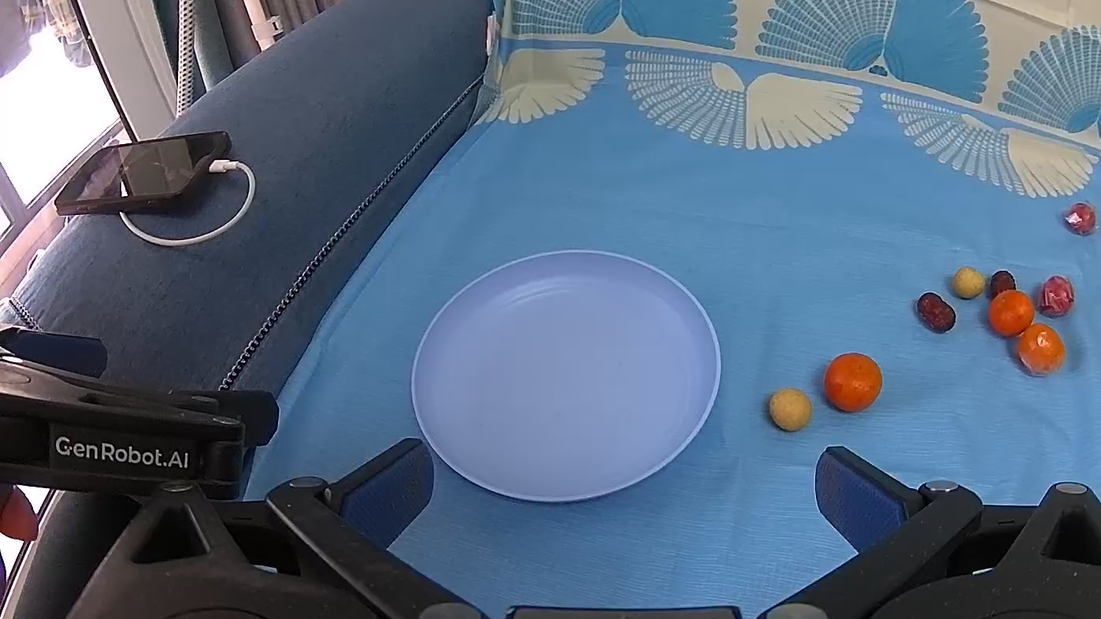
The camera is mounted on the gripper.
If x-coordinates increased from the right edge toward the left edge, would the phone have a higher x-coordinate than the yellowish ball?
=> Yes.
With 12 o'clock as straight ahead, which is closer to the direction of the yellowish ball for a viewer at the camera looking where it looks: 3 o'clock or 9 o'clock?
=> 3 o'clock.
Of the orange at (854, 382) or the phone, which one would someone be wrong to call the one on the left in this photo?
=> The orange.
